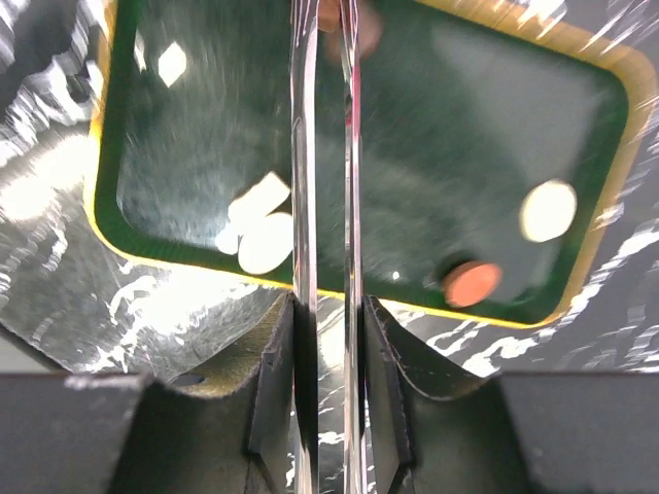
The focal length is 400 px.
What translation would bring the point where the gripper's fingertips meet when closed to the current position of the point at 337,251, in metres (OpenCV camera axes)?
(0.004, -0.019, 0.115)

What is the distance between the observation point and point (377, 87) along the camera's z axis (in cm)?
24.1

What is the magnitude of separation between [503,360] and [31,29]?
37.0 cm

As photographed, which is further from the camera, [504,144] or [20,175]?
[504,144]

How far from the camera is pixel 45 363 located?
0.842 feet

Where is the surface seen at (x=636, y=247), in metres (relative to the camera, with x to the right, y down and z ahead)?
(0.234, -0.003, 0.308)

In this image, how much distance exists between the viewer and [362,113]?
24.4 centimetres

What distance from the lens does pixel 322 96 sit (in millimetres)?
237

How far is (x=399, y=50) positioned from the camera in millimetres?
238

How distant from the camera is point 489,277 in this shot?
269 millimetres

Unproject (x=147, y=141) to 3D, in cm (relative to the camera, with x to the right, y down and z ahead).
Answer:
(-10.6, -6.3, 22.9)

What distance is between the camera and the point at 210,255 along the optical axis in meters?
0.248

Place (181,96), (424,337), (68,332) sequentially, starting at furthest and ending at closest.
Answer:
1. (424,337)
2. (68,332)
3. (181,96)

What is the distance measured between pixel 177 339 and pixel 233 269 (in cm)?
6.8

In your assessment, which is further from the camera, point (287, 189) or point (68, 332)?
point (68, 332)

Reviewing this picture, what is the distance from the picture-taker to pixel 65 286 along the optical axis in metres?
0.246

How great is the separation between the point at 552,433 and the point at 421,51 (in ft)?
0.823

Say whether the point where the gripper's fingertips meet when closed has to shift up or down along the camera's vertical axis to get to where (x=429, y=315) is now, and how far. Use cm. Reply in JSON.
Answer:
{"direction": "down", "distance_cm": 2.7}

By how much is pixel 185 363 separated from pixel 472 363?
212 mm

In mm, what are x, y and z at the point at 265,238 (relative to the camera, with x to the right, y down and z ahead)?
(-40, -8, 237)

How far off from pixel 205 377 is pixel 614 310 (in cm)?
35.0

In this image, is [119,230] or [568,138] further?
[568,138]

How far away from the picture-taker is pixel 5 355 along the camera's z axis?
0.820 feet

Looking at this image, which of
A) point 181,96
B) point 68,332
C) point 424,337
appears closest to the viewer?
point 181,96

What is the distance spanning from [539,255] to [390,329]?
22.9 centimetres

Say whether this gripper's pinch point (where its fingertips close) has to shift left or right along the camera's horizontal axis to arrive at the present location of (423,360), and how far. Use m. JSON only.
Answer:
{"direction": "right", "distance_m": 0.021}

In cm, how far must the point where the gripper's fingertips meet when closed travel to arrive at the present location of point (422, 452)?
9.3
